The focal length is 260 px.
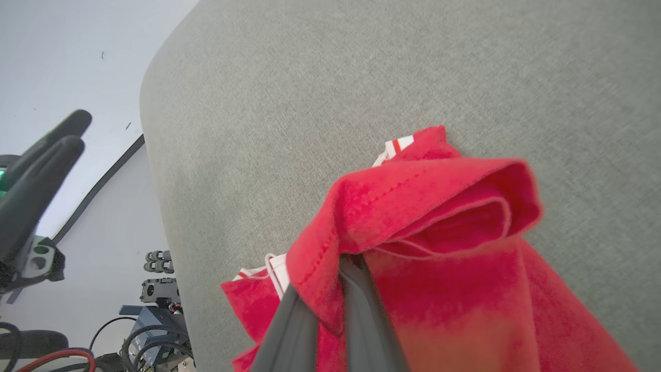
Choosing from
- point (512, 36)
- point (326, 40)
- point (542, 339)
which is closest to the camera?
point (542, 339)

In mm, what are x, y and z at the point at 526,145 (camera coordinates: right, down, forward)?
(112, -24, 141)

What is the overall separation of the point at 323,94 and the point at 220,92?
13.7cm

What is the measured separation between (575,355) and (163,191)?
36.1 centimetres

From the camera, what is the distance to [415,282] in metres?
0.126

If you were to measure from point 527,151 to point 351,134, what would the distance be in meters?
0.108

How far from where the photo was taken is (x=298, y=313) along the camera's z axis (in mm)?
63

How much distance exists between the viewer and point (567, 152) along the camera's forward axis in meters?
0.133

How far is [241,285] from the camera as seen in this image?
0.561 feet

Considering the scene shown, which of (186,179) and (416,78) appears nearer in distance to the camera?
(416,78)

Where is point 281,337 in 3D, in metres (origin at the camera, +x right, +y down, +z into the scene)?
(-0.011, 0.034, 0.056)

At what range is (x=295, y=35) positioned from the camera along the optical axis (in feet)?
0.827

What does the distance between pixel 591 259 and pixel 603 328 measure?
0.031 m

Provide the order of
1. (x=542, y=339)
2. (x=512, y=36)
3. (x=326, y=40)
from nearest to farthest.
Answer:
(x=542, y=339) → (x=512, y=36) → (x=326, y=40)

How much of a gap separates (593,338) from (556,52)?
161 millimetres

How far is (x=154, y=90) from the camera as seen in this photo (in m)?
0.372

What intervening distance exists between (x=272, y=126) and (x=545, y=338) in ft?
0.733

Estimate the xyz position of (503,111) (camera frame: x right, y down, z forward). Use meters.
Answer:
(0.106, -0.046, 0.152)

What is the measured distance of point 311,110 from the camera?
21.3 cm

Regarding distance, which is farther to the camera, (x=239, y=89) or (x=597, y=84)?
(x=239, y=89)

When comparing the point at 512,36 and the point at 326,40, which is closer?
the point at 512,36

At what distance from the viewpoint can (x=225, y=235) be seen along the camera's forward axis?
223 millimetres

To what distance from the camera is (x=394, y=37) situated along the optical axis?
202mm
